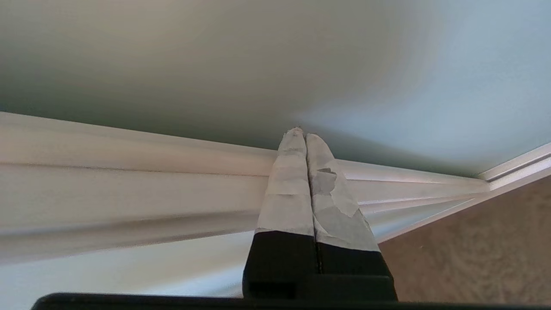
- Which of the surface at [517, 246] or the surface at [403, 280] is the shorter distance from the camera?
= surface at [517, 246]
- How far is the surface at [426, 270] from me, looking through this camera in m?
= 0.760
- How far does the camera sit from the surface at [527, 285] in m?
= 0.626
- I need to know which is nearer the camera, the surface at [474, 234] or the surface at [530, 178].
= surface at [530, 178]
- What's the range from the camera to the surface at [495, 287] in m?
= 0.661
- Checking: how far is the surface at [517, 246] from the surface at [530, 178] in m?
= 0.171
